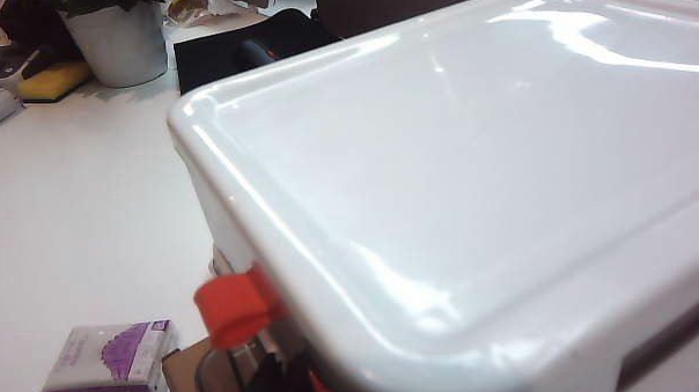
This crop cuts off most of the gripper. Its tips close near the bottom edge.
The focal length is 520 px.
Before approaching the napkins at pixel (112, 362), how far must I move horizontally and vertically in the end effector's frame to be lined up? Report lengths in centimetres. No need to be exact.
14 centimetres left, 21 centimetres down
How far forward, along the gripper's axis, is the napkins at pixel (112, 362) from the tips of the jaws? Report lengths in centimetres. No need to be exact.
around 17 centimetres
